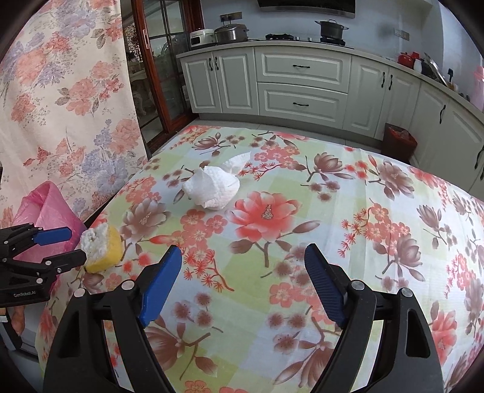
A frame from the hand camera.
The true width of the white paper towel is 4 cm.
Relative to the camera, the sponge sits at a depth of 17 cm.
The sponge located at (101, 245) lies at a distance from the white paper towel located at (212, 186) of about 16 cm.
